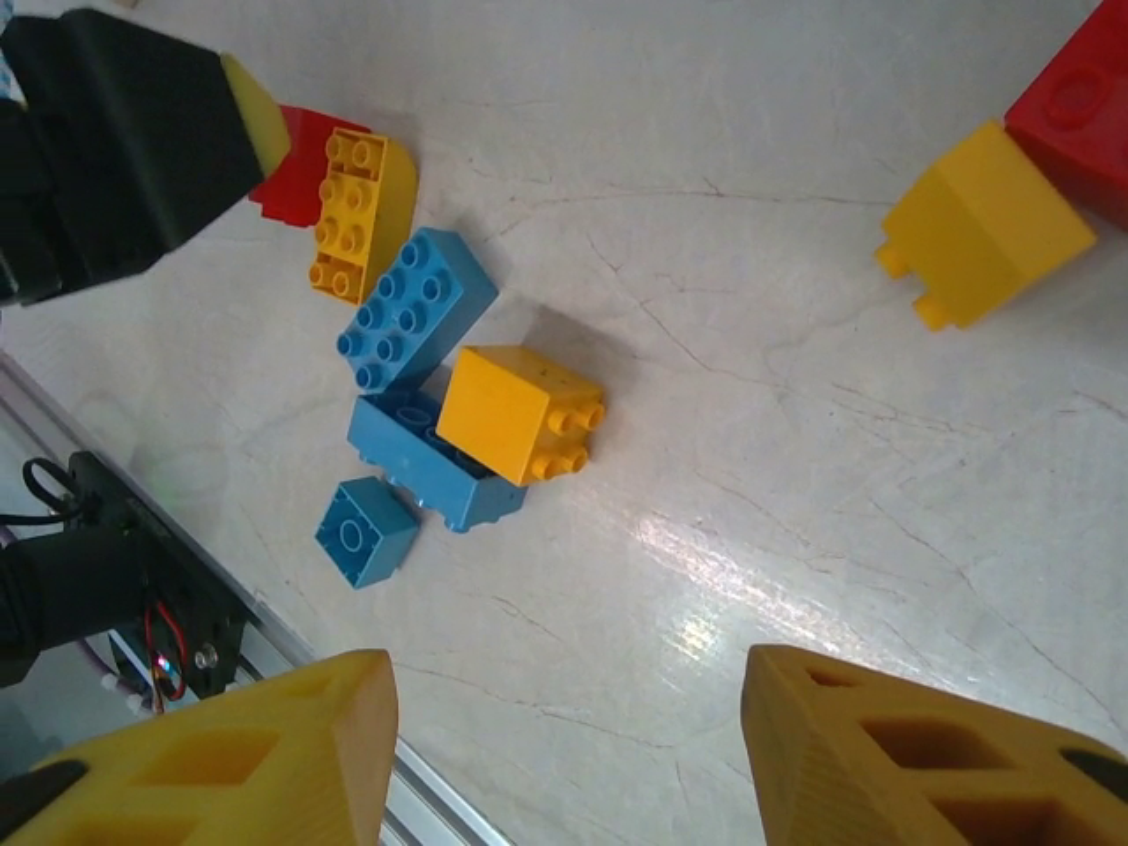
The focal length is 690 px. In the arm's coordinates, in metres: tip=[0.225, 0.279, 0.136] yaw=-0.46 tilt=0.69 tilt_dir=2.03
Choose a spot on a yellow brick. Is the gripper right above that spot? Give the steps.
Yellow brick: pixel (984, 224)
Spot straight below the gripper: (806, 524)
Offset right in the picture ~ 0.044 m
Offset up in the picture ~ 0.072 m
Picture right, in the arm's axes = (cos(yaw), sin(yaw)) = (cos(-0.46), sin(-0.46)) = (0.896, -0.444)
Picture up, in the arm's axes = (-sin(yaw), cos(yaw)) = (0.444, 0.896)
Move = offset right * picture right + offset up * picture up = 0.044 * (0.896, -0.444) + 0.072 * (0.444, 0.896) = (0.071, 0.045) m
Target = tip + move = (0.225, 0.279) + (0.071, 0.045) = (0.296, 0.324) m
Distance to move = sqrt(0.071**2 + 0.045**2) = 0.084 m
Lined up (within 0.02 m)? 0.084 >= 0.02, so no
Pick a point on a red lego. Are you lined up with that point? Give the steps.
Red lego: pixel (288, 198)
Spot straight below the gripper: (806, 524)
Offset right in the picture ~ -0.187 m
Offset up in the picture ~ 0.114 m
Picture right, in the arm's axes = (cos(yaw), sin(yaw)) = (cos(-0.46), sin(-0.46)) = (0.896, -0.444)
Picture up, in the arm's axes = (-sin(yaw), cos(yaw)) = (0.444, 0.896)
Move = offset right * picture right + offset up * picture up = -0.187 * (0.896, -0.444) + 0.114 * (0.444, 0.896) = (-0.117, 0.185) m
Target = tip + move = (0.225, 0.279) + (-0.117, 0.185) = (0.108, 0.464) m
Distance to move = sqrt((-0.117)**2 + 0.185**2) = 0.219 m
Lined up (within 0.02 m)? 0.219 >= 0.02, so no
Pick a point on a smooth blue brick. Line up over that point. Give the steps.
Smooth blue brick: pixel (425, 304)
Spot straight below the gripper: (806, 524)
Offset right in the picture ~ -0.127 m
Offset up in the picture ~ 0.070 m
Picture right, in the arm's axes = (cos(yaw), sin(yaw)) = (cos(-0.46), sin(-0.46)) = (0.896, -0.444)
Picture up, in the arm's axes = (-sin(yaw), cos(yaw)) = (0.444, 0.896)
Move = offset right * picture right + offset up * picture up = -0.127 * (0.896, -0.444) + 0.070 * (0.444, 0.896) = (-0.083, 0.119) m
Target = tip + move = (0.225, 0.279) + (-0.083, 0.119) = (0.142, 0.398) m
Distance to move = sqrt((-0.083)**2 + 0.119**2) = 0.145 m
Lined up before the move (within 0.02 m)? 0.145 >= 0.02, so no
